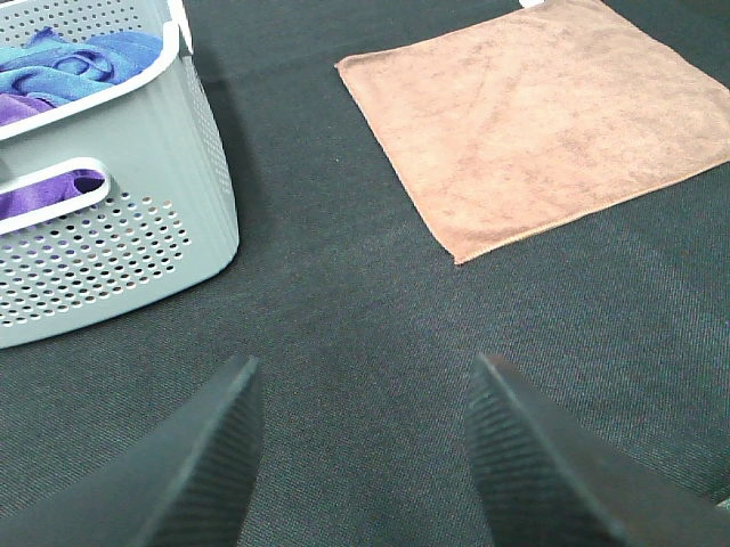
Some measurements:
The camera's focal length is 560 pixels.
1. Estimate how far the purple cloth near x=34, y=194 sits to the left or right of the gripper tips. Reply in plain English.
Best guess: 0.198m left.
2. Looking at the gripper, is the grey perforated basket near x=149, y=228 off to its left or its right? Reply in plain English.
Left, I think.
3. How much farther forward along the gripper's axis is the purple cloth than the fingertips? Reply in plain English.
Close to 0.239m.
